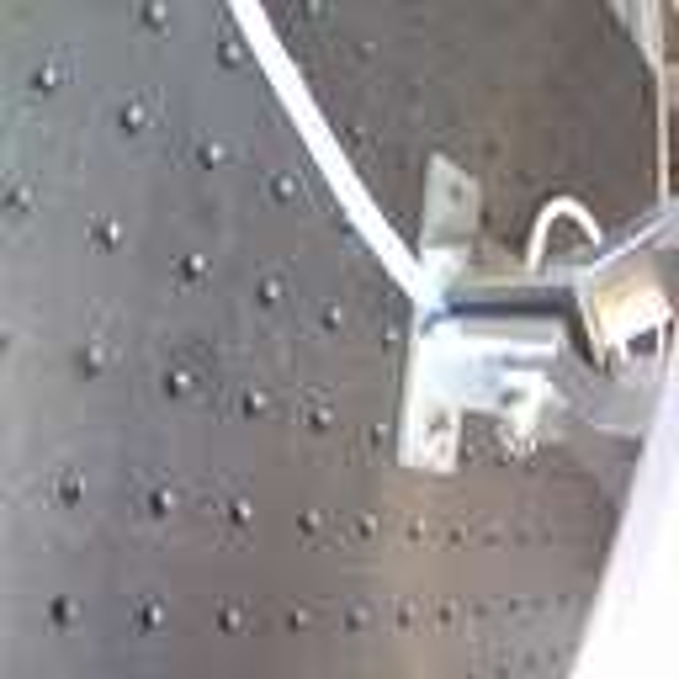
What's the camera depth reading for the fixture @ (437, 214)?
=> ~20.7 cm
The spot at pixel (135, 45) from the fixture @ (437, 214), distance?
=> ~11.9 cm
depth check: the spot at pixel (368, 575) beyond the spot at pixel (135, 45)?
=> yes
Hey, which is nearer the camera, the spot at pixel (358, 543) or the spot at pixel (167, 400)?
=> the spot at pixel (167, 400)
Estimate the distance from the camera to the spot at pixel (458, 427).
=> ~21.8 cm
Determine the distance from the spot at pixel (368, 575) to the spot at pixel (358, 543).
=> ~1.1 cm
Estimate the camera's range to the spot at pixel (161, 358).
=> ~14.6 cm
